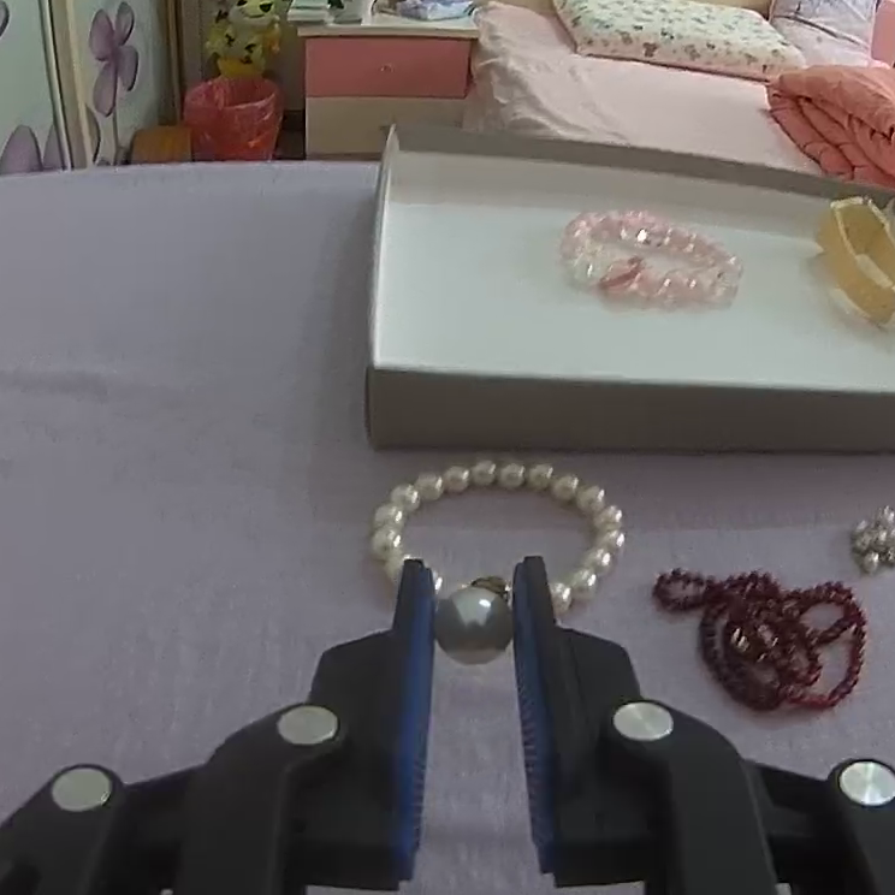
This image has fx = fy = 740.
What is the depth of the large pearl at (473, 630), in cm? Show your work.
Physical span ≈ 1.4 cm
Endpoints: (467, 584), (478, 664)
Span in pixels = √((478 − 467)² + (664 − 584)²) = 81 px
Depth = focal length × physical span / span in pixels = 740 × 1.4 / 81 = 12.8 cm
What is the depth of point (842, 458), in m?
0.27
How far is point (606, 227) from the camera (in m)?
0.37
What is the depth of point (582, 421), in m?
0.24
